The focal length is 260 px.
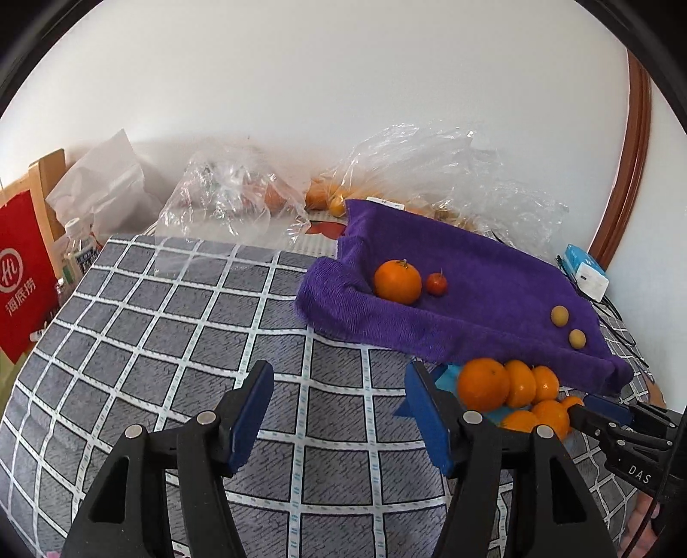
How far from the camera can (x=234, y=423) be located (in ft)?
0.229

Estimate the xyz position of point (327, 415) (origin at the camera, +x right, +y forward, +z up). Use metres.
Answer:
(-0.007, 0.146, -0.070)

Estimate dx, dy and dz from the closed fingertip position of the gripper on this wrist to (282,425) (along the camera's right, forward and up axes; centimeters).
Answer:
(-3.2, 0.5, -3.7)

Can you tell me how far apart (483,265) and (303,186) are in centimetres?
26.8

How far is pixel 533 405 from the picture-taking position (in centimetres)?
15.8

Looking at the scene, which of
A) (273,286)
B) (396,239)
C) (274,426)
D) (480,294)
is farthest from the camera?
(396,239)

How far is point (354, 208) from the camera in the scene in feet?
1.058

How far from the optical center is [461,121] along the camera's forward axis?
354mm

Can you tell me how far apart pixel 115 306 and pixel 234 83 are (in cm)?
41.3

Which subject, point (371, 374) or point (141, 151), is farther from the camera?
point (141, 151)

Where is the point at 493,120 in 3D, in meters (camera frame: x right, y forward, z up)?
(0.283, 0.341, 0.326)

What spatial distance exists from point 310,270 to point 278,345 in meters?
0.059

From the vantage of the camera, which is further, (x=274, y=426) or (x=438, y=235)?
(x=438, y=235)

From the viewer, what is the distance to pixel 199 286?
210 mm

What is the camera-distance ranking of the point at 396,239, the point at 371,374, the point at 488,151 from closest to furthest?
the point at 371,374, the point at 396,239, the point at 488,151

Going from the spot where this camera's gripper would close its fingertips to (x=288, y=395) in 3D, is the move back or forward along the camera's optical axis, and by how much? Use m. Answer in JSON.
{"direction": "forward", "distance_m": 0.019}

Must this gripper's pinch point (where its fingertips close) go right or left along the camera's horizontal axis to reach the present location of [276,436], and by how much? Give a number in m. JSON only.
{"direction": "left", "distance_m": 0.035}

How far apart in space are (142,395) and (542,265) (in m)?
0.497

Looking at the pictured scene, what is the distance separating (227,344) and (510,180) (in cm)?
49.6

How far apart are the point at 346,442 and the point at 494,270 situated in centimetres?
31.4

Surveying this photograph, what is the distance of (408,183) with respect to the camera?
1.260ft

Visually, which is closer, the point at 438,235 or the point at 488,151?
the point at 438,235

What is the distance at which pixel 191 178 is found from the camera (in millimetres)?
262

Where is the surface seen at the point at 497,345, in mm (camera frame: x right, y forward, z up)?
(122, 177, -37)

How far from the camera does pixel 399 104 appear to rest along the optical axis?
0.349 meters

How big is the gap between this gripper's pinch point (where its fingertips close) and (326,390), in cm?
3.9

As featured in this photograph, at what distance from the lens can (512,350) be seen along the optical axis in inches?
6.96
